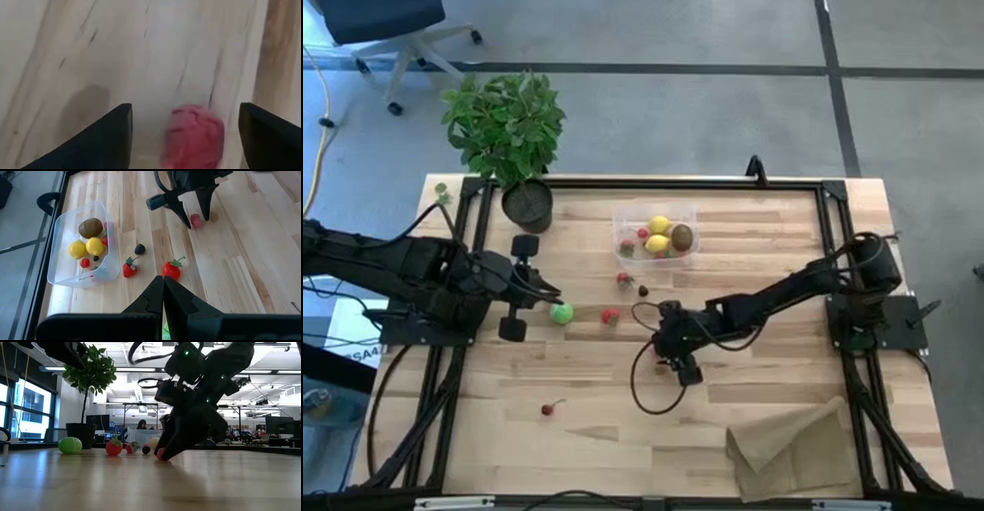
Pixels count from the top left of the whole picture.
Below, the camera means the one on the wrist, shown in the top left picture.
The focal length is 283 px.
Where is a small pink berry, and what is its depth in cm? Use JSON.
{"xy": [193, 144], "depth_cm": 9.1}
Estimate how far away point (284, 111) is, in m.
0.117
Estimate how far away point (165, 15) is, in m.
0.127
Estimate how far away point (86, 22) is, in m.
0.122
